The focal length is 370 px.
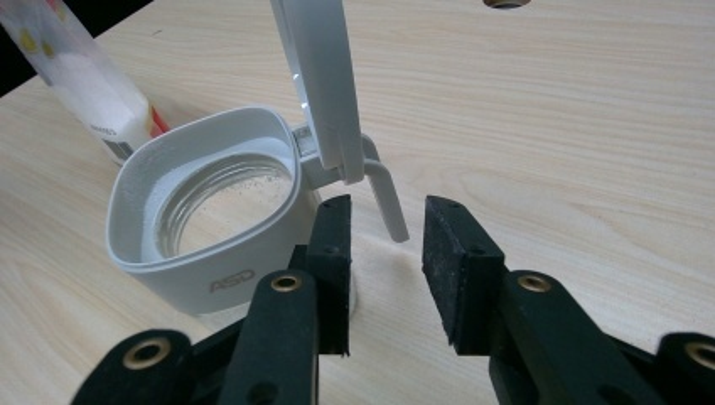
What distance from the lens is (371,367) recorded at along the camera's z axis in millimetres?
185

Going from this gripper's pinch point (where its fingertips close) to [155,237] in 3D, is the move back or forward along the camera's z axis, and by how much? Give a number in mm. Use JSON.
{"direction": "forward", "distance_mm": 38}

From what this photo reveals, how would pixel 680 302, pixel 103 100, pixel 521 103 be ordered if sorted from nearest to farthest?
pixel 680 302
pixel 103 100
pixel 521 103

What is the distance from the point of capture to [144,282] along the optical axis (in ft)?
0.41

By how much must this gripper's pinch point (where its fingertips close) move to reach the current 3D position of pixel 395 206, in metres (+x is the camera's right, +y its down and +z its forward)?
(0.010, -0.004, 0.064)

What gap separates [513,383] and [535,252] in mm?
155

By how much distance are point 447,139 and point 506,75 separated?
90mm

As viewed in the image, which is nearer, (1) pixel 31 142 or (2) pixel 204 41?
(1) pixel 31 142

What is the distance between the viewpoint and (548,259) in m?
0.20

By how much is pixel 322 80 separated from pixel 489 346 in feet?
0.23

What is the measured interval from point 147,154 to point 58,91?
13.8 cm

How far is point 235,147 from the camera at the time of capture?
17.2cm

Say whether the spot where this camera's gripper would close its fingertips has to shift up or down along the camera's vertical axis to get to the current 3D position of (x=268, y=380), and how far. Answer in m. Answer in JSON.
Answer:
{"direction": "down", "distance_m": 0.017}

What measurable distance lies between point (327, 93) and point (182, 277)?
8.3cm

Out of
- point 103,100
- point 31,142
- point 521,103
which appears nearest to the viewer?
point 103,100

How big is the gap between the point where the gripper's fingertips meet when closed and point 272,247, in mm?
42

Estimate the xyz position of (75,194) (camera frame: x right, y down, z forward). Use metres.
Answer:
(-0.246, -0.006, 0.317)

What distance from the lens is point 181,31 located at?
0.49 meters

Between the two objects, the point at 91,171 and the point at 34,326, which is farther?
the point at 91,171

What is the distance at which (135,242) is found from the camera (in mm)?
142

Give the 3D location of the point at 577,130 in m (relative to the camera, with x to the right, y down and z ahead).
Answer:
(0.154, -0.050, 0.255)

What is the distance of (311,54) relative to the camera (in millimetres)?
78

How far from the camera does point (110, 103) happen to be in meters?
0.23

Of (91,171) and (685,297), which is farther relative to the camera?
(91,171)

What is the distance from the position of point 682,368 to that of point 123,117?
0.29 metres

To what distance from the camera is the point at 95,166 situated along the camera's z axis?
0.34 metres

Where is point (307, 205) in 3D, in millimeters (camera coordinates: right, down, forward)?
(-16, 1, 122)
